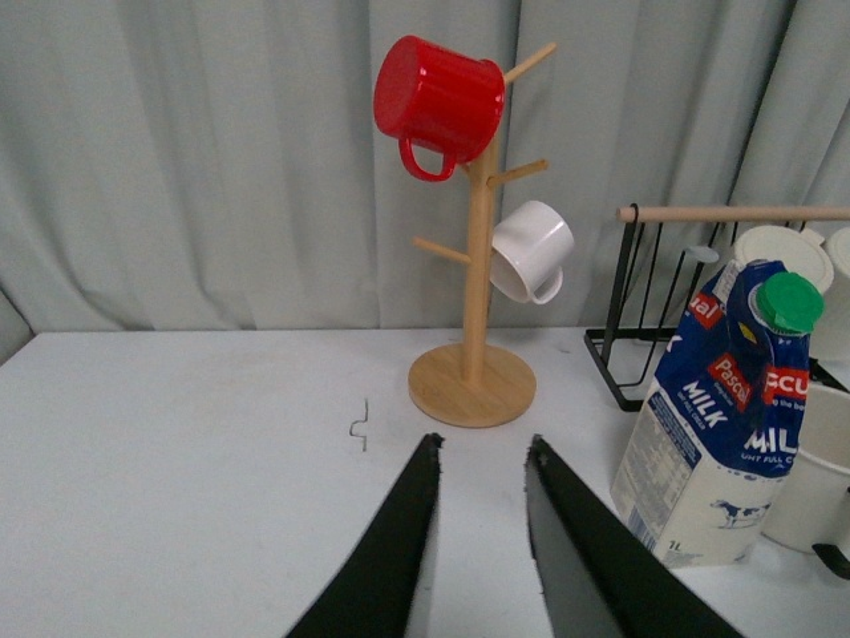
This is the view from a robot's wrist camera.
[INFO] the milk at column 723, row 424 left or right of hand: right
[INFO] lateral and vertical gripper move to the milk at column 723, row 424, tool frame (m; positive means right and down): [0.162, 0.129]
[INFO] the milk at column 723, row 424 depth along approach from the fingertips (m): 0.155
